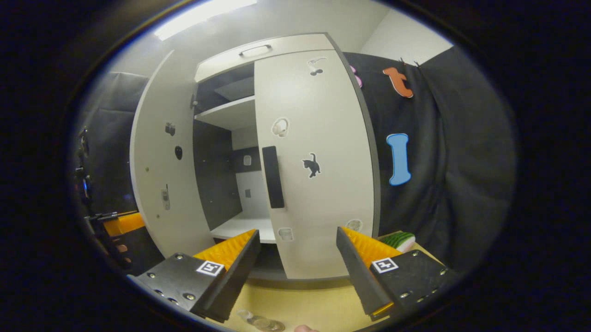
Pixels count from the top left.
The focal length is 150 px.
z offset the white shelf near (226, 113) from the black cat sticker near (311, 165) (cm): 11
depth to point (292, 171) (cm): 33
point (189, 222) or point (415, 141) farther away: point (415, 141)
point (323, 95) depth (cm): 31
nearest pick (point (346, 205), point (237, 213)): point (346, 205)
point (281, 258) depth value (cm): 35
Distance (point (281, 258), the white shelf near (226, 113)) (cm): 55
